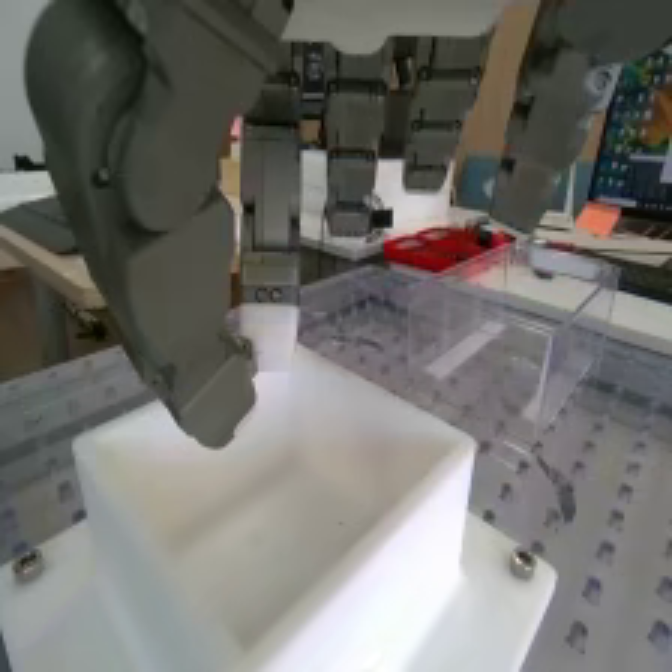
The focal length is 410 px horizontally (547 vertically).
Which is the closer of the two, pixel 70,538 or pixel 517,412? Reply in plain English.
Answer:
Pixel 70,538 is closer.
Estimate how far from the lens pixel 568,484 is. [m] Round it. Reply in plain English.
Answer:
Pixel 568,484 sits about 0.23 meters away.
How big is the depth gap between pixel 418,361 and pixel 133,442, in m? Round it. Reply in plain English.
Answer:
I'd say 0.16 meters.
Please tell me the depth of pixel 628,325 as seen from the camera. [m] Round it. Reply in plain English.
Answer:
0.64 meters.
